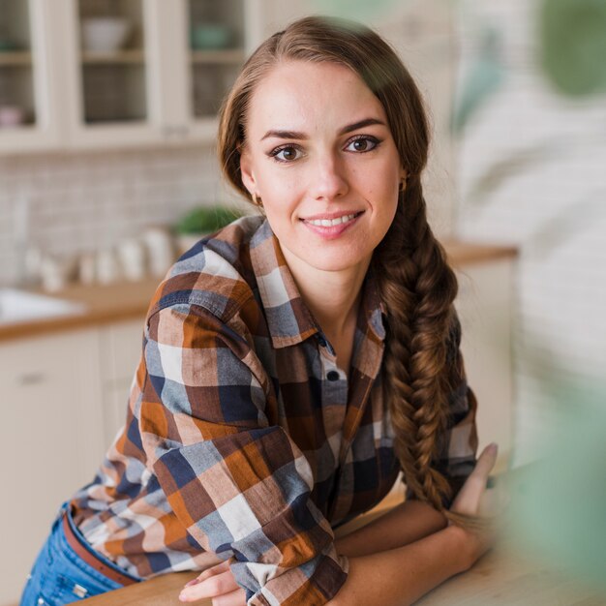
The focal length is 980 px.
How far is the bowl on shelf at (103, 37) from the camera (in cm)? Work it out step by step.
Edge pixels: (81, 31), (130, 31)
Physical span ≈ 18.0 cm
Apparent span = 130 − 81 = 49 px
Depth = focal length × physical span ÷ apparent span = 980 × 18.0 ÷ 49 = 360.0 cm
